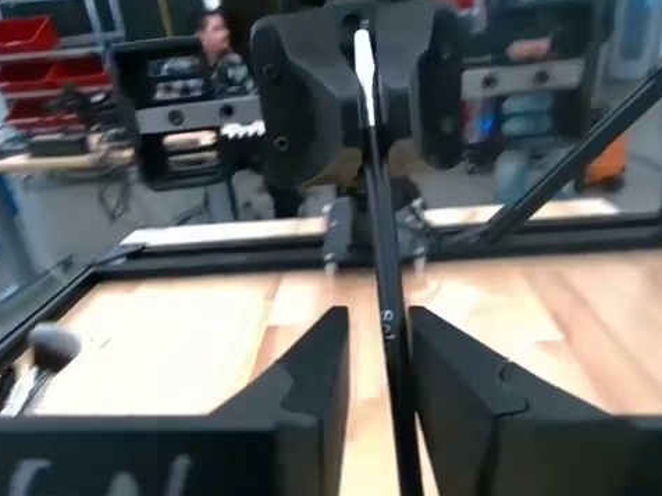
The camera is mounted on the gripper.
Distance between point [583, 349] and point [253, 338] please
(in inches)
About 11.6in
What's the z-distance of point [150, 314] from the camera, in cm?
About 49.5cm
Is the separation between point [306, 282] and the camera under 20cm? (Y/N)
N
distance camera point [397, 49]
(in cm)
About 14.5cm
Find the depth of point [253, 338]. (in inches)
About 17.2in
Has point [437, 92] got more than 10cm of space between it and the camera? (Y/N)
Y
